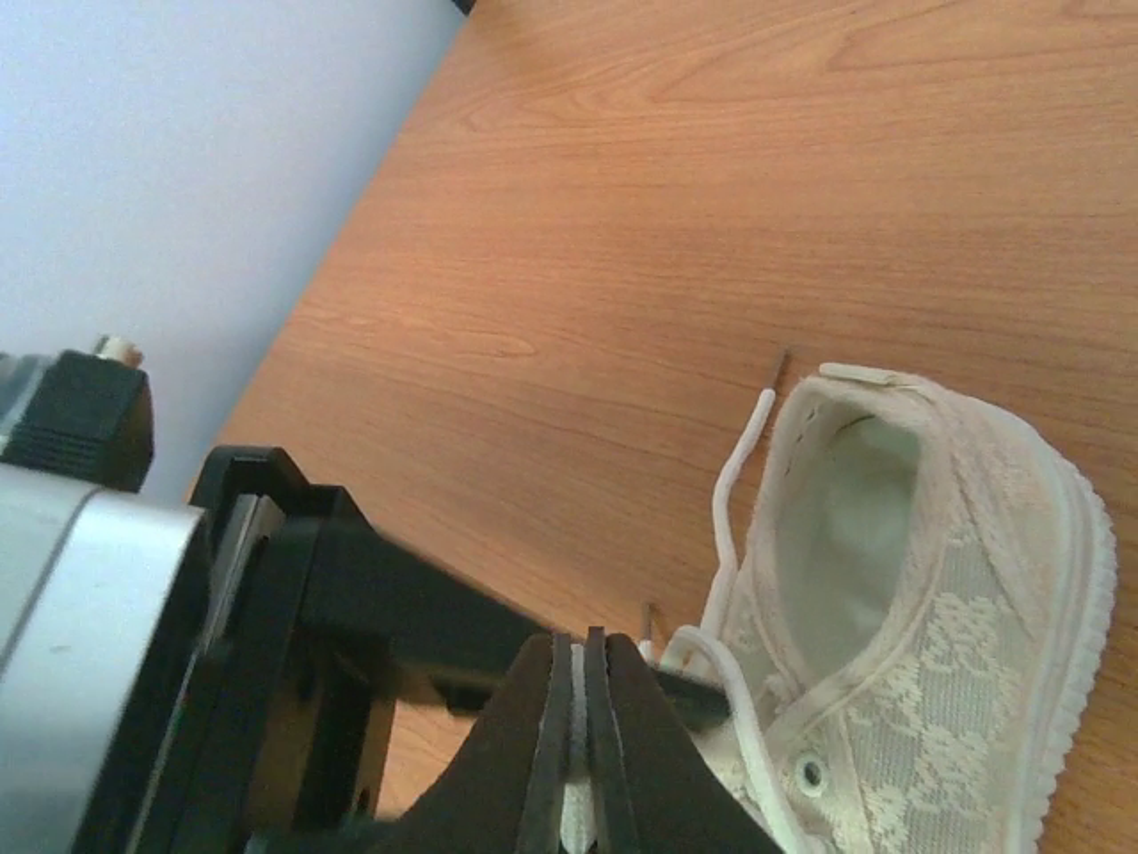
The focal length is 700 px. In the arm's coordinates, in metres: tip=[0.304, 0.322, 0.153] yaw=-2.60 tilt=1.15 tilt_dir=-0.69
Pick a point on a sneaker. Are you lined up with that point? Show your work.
Sneaker: pixel (902, 639)
Spot straight below the gripper: (738, 730)
Offset right in the picture ≈ 0.027 m
Offset up in the picture ≈ 0.018 m
Picture right, in the arm's axes = (cos(yaw), sin(yaw)) = (cos(-2.60), sin(-2.60)) = (-0.857, -0.516)
Picture up, in the arm's axes = (-sin(yaw), cos(yaw)) = (0.516, -0.857)
Move = offset right × picture right + offset up × picture up = 0.027 × (-0.857, -0.516) + 0.018 × (0.516, -0.857) = (-0.014, -0.029) m
Goal = tip + move = (0.304, 0.322) + (-0.014, -0.029) = (0.290, 0.293) m
Distance to move = √((-0.014)² + (-0.029)²) = 0.032 m
Lined up (within 0.02 m)? 0.032 ≥ 0.02, so no
